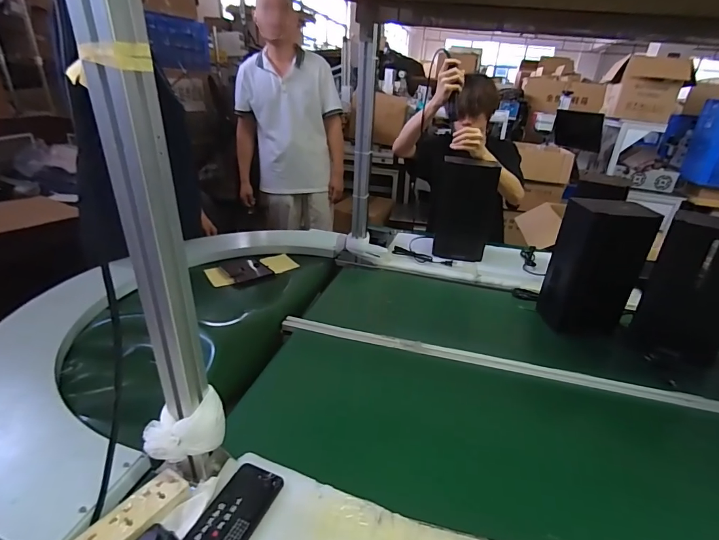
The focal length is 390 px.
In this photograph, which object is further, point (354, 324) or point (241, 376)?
point (354, 324)

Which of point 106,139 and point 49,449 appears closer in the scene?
point 106,139

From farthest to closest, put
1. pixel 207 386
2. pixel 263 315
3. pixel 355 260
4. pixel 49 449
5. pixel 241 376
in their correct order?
pixel 355 260
pixel 263 315
pixel 241 376
pixel 49 449
pixel 207 386

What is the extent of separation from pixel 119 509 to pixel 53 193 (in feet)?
6.377

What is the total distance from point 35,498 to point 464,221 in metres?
1.287

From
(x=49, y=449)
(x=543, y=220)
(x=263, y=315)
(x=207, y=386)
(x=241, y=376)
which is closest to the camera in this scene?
(x=207, y=386)

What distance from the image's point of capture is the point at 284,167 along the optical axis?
6.833 ft

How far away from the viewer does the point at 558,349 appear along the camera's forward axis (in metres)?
1.125

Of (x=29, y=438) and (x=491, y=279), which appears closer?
(x=29, y=438)

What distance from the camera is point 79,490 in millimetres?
572

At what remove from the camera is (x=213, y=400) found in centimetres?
56.5

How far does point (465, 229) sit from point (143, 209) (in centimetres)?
117.2

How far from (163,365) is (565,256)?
3.264 feet

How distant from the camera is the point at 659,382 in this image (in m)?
0.996

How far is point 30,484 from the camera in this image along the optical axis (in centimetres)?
58.8

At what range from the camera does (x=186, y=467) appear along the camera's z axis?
60.9 cm

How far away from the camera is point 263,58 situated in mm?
1978

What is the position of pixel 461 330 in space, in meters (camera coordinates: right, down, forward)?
(0.348, 0.205, 1.279)

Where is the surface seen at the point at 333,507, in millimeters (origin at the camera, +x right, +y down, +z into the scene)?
(-36, 351, 562)

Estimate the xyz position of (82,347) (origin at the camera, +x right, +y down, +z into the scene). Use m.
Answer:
(-0.636, 0.182, 0.935)

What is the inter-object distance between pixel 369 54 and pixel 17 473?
3.861 feet

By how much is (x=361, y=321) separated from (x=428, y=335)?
0.771 ft

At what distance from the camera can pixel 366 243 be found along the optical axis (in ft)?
4.554
